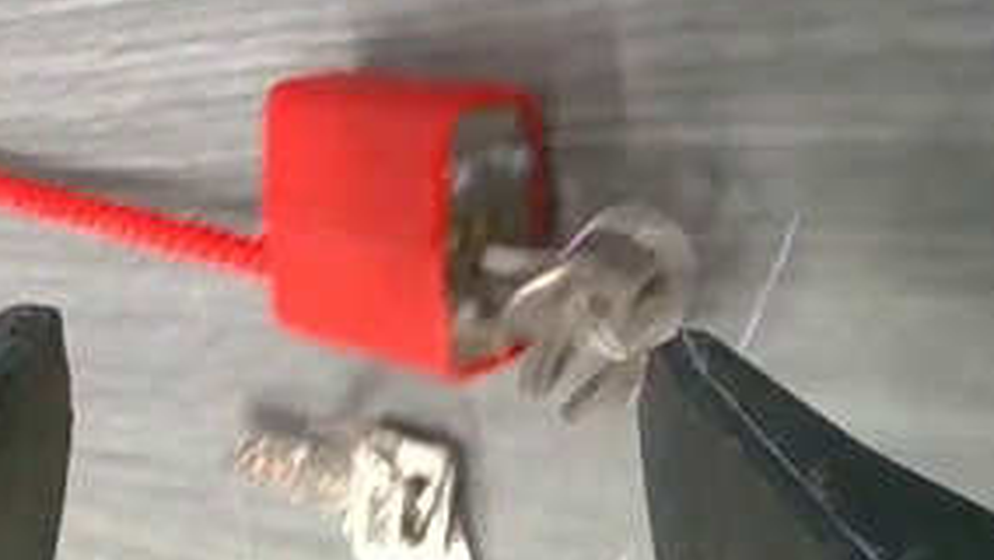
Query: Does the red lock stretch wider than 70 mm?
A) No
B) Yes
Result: A
